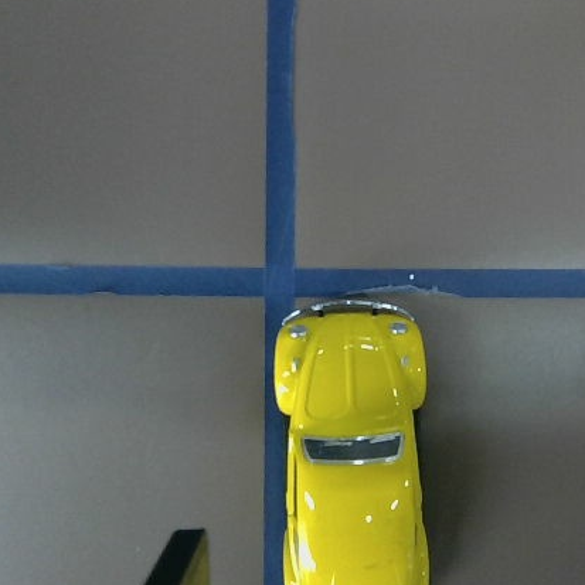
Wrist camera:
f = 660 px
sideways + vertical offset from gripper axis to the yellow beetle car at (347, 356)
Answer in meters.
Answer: Move 0.015 m to the left and 0.039 m up.
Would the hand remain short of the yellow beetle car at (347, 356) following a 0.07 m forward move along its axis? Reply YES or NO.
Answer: NO
